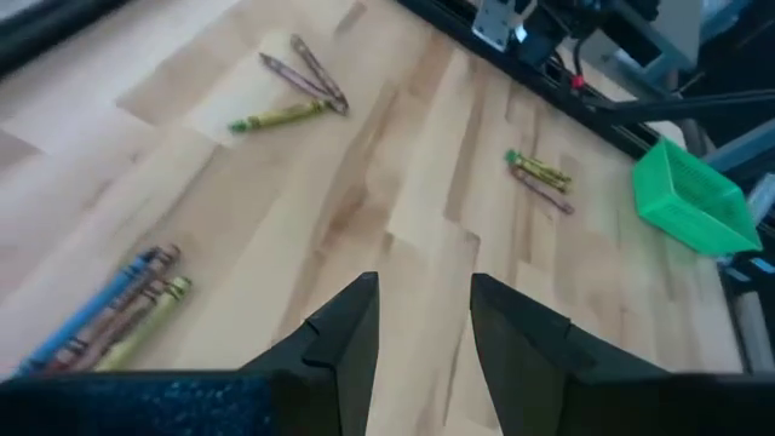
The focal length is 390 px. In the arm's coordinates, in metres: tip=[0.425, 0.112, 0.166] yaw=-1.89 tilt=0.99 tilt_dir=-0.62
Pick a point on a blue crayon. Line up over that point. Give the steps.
Blue crayon: pixel (33, 363)
Where the gripper would land: (296, 392)
Offset right in the image ~ -0.132 m
Offset up in the image ~ 0.003 m
Image right, in the arm's axes = (cos(yaw), sin(yaw)) = (cos(-1.89), sin(-1.89)) = (-0.314, -0.949)
Image up, in the arm's axes = (-sin(yaw), cos(yaw)) = (0.949, -0.314)
Move = offset right * image right + offset up * image up = -0.132 * (-0.314, -0.949) + 0.003 * (0.949, -0.314) = (0.044, 0.124) m
Target = tip + move = (0.425, 0.112) + (0.044, 0.124) = (0.469, 0.236) m
Length of the move = sqrt(0.044**2 + 0.124**2) = 0.132 m
Lined up before moving (within 0.02 m)? 0.132 >= 0.02, so no
